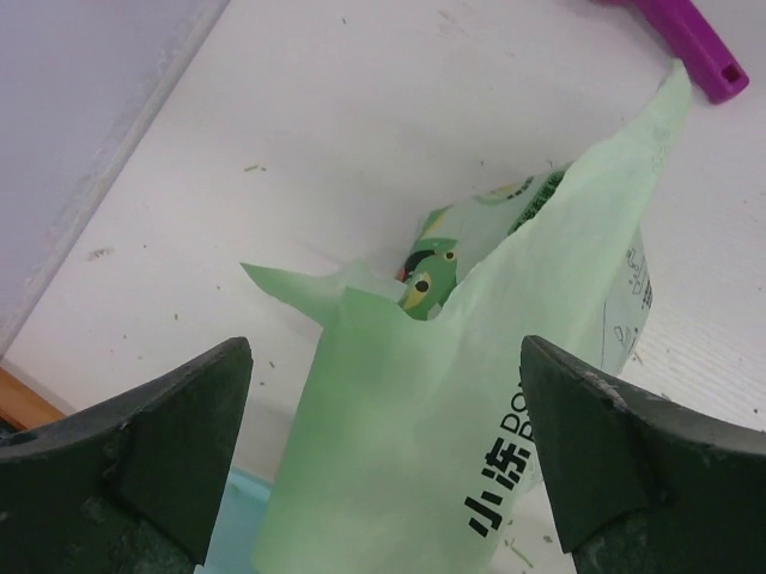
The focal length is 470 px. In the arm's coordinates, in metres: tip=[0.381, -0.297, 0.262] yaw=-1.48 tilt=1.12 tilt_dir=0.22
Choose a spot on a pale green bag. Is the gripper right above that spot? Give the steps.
Pale green bag: pixel (408, 463)
Going straight down, the gripper lands at: (403, 353)
Error right in the picture ≈ 0.001 m
Error up in the picture ≈ -0.039 m
Picture right, in the arm's axes = (cos(yaw), sin(yaw)) = (cos(-1.48), sin(-1.48)) = (0.091, -0.996)
Picture up, in the arm's axes = (-sin(yaw), cos(yaw)) = (0.996, 0.091)
Move = error right × picture right + error up × picture up = 0.001 × (0.091, -0.996) + (-0.039) × (0.996, 0.091) = (-0.039, -0.005) m
New position = tip + move = (0.381, -0.297) + (-0.039, -0.005) = (0.342, -0.302) m
Distance to move = √((-0.039)² + (-0.005)²) = 0.039 m
Lined up (within 0.02 m)? 0.039 ≥ 0.02, so no
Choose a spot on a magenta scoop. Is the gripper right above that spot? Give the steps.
Magenta scoop: pixel (679, 23)
Going straight down, the gripper lands at: (403, 353)
Error right in the picture ≈ 0.179 m
Error up in the picture ≈ 0.258 m
Picture right, in the arm's axes = (cos(yaw), sin(yaw)) = (cos(-1.48), sin(-1.48)) = (0.091, -0.996)
Picture up, in the arm's axes = (-sin(yaw), cos(yaw)) = (0.996, 0.091)
Move = error right × picture right + error up × picture up = 0.179 × (0.091, -0.996) + 0.258 × (0.996, 0.091) = (0.273, -0.155) m
New position = tip + move = (0.381, -0.297) + (0.273, -0.155) = (0.654, -0.452) m
Distance to move = √(0.273² + (-0.155)²) = 0.314 m
Lined up (within 0.02 m)? 0.314 ≥ 0.02, so no
